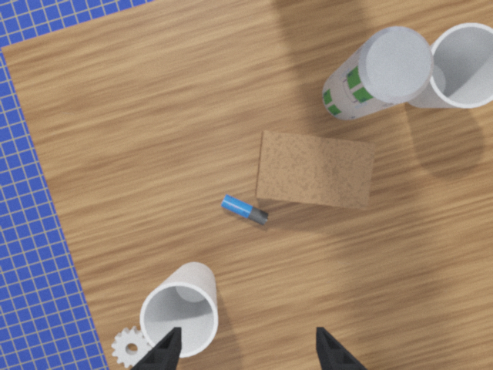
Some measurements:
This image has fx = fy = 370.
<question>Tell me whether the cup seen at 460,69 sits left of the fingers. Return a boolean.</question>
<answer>False</answer>
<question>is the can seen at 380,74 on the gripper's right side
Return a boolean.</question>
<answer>True</answer>
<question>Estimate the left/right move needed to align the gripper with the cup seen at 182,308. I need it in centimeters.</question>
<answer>Left: 6.9 cm</answer>
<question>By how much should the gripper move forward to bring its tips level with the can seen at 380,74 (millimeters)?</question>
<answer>142 mm</answer>
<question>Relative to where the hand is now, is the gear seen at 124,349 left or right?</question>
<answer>Left</answer>
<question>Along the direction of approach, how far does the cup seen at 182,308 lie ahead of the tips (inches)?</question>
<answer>9.5 in</answer>
